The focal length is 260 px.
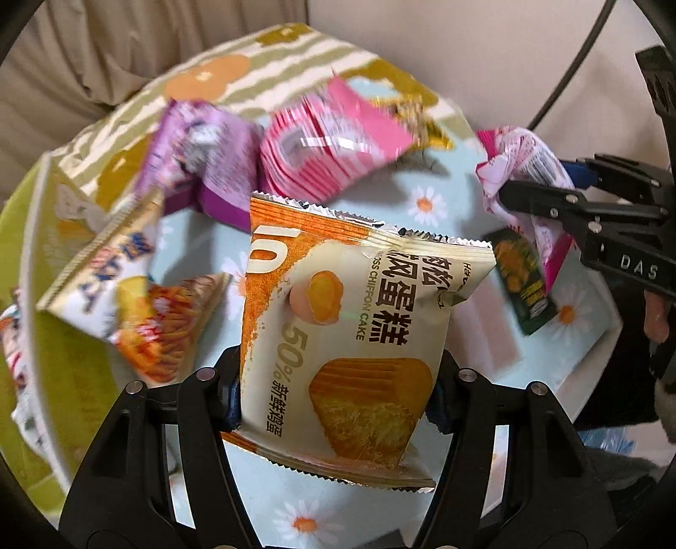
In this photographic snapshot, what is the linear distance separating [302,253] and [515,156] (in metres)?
0.140

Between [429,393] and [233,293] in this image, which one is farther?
[233,293]

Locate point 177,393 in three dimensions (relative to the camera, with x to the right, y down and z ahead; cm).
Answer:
(-5.5, 4.6, 6.9)

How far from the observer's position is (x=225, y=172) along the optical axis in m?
0.170

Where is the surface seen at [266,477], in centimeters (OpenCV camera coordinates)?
(-5.2, 16.0, 13.6)

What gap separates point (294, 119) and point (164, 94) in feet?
2.420

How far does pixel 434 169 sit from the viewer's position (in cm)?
22.8

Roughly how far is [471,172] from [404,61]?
2.410 feet

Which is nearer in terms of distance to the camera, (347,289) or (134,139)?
(347,289)

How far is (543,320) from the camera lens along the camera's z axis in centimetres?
16.6

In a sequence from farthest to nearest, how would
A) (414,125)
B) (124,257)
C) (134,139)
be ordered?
(134,139)
(414,125)
(124,257)

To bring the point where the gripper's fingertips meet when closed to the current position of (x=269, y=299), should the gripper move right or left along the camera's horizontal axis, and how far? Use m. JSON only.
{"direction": "left", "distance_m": 0.020}

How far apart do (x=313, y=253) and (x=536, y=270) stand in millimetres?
212

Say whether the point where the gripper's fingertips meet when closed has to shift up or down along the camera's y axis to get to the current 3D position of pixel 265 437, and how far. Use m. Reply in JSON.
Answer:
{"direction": "down", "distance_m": 0.024}

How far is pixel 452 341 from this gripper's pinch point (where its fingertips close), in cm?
9.7

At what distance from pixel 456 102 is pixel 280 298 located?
826 mm

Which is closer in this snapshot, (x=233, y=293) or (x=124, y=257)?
(x=124, y=257)

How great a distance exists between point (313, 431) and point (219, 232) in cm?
19.5

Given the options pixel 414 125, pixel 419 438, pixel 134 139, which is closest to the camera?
pixel 419 438

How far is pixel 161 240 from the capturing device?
21.9cm

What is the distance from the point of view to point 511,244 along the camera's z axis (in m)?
0.193

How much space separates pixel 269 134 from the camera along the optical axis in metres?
0.184

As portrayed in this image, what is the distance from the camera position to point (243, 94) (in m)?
0.543

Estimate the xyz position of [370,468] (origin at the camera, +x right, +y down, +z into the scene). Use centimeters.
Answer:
(1.2, 7.2, 6.8)

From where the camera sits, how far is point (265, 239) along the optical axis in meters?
0.082

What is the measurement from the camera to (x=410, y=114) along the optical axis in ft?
0.636

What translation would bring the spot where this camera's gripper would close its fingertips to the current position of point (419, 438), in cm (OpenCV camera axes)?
(5.8, 9.0, 1.4)
